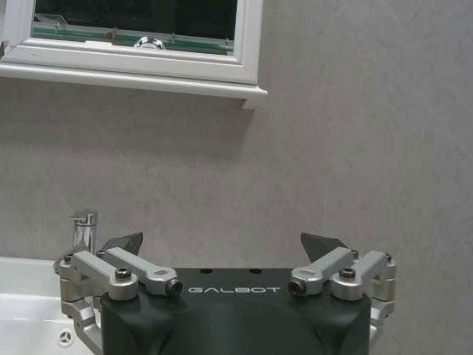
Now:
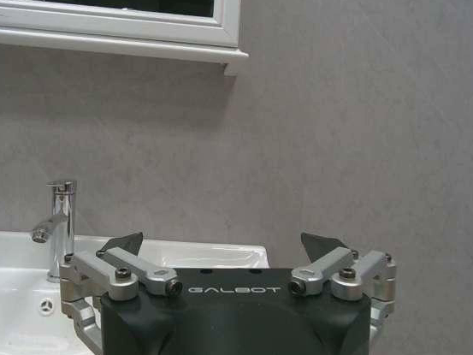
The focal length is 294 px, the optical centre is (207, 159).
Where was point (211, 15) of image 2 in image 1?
[231, 53]
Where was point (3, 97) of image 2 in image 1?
[30, 128]
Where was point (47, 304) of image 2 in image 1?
[66, 335]
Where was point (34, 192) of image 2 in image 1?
[56, 221]
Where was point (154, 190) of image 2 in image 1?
[172, 221]
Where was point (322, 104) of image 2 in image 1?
[340, 137]
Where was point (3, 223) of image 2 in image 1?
[25, 251]
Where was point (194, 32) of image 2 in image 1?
[215, 70]
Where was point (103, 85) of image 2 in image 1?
[124, 117]
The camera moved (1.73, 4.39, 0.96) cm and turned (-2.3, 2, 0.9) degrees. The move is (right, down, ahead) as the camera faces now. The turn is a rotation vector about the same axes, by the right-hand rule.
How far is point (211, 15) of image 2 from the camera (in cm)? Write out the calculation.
Same point in image 1: (231, 53)
Lens distortion: small
Without the rotation = (231, 53) rotated by (2.3, -2, -0.9) degrees = (219, 39)
Parallax in y = 39 - 15 = 24 px
Pixels from centre = 39 - 159 = -120 px
Depth = (focal length × move down - pixels from centre × move ahead) / parallax = (294 × 4.39 - (-120) × 0.96) / 24 = (1290.66 - (-115.2)) / 24 = 1405.86 / 24 = 58.6 cm
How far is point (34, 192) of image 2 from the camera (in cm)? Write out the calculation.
Same point in image 1: (56, 221)
Lens distortion: small
Without the rotation = (56, 221) rotated by (2.3, -2, -0.9) degrees = (45, 212)
Parallax in y = 212 - 192 = 20 px
Pixels from centre = 212 - 159 = 53 px
Depth = (focal length × move down - pixels from centre × move ahead) / parallax = (294 × 4.39 - 53 × 0.96) / 20 = (1290.66 - 50.88) / 20 = 1239.78 / 20 = 62.0 cm
